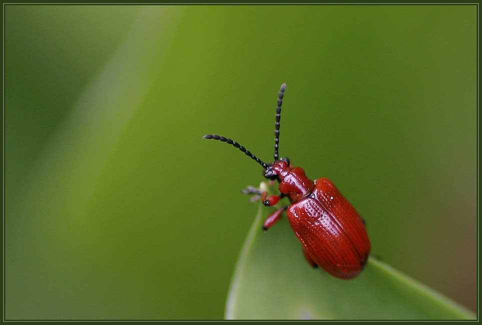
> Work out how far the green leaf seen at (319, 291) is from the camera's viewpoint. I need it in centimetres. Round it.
4 cm.
